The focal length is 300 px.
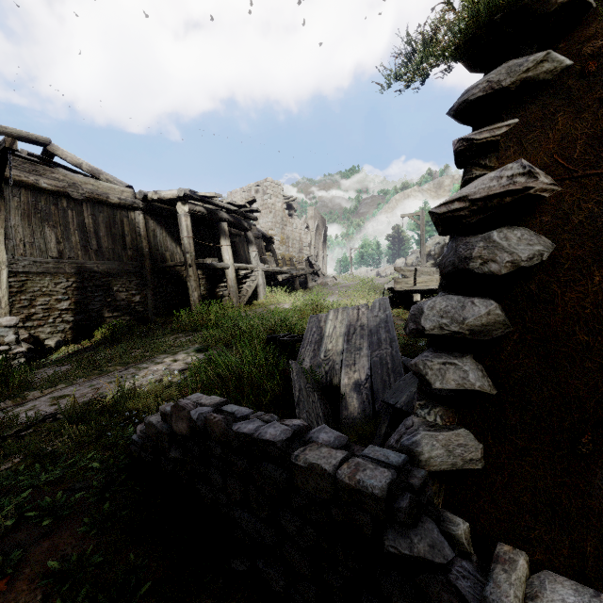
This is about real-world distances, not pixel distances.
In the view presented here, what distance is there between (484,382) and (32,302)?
35.5 ft

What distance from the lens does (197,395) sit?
2.38m

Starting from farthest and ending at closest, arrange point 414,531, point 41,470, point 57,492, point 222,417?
point 41,470, point 57,492, point 222,417, point 414,531

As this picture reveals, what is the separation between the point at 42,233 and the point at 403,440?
1126 centimetres

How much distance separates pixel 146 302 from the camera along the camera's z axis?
11.7 metres

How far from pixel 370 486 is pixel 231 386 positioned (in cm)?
279

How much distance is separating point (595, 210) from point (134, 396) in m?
4.65

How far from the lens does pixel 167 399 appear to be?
399 centimetres

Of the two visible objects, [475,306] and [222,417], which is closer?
[475,306]

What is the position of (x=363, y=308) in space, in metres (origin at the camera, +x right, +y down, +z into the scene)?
(1.02, 0.12, 5.00)

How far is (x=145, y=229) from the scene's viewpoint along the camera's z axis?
1197 centimetres

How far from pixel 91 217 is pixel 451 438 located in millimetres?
12310

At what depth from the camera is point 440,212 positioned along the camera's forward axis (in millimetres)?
1388

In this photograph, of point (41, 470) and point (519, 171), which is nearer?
point (519, 171)

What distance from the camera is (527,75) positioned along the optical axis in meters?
1.22

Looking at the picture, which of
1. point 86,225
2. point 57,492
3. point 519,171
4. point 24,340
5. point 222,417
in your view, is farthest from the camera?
point 86,225

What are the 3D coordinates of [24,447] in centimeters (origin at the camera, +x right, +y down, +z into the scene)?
(-288, 151, 313)

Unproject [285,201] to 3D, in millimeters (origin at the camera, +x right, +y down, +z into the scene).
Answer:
(-1697, -10952, 32906)

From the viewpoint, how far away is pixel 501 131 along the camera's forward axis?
132 centimetres

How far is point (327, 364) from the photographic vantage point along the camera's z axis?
408 cm

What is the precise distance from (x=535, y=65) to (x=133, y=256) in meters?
12.7

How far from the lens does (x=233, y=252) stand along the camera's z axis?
17.9 metres

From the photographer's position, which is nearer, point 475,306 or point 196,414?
point 475,306
